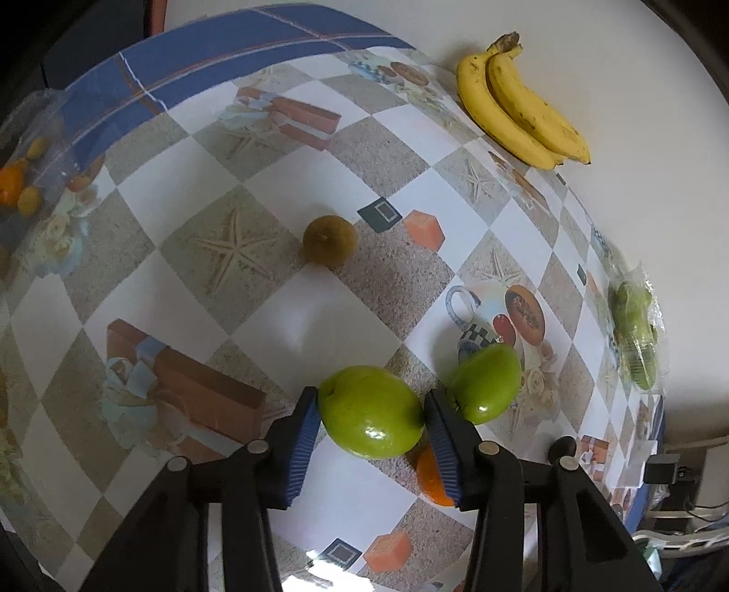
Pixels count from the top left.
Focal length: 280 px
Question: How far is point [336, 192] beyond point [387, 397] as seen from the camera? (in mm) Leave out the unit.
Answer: 54

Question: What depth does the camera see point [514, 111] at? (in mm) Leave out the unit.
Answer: 218

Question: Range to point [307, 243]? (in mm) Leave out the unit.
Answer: 131

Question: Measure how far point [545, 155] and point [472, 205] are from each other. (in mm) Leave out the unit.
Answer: 172

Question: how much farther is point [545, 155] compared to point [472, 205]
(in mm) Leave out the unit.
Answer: 44

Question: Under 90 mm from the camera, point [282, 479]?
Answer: yes

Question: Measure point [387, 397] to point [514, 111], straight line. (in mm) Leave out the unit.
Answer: 328

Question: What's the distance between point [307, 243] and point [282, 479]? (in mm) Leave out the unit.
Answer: 105

